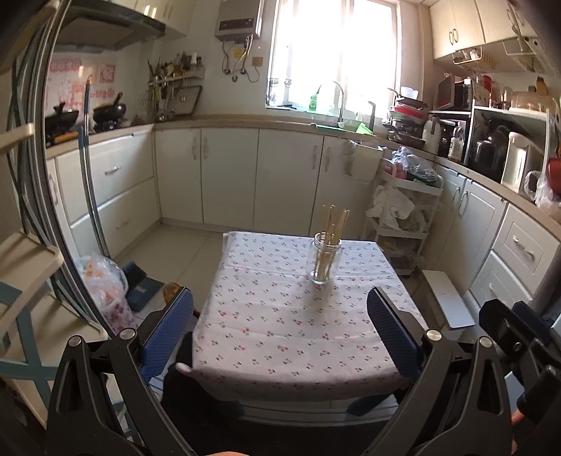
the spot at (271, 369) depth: 1.0 feet
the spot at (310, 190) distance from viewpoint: 4.2 feet
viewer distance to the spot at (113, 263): 1.9 feet
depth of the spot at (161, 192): 4.6 feet
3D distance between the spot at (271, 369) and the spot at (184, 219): 4.6 feet
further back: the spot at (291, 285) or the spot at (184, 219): the spot at (184, 219)
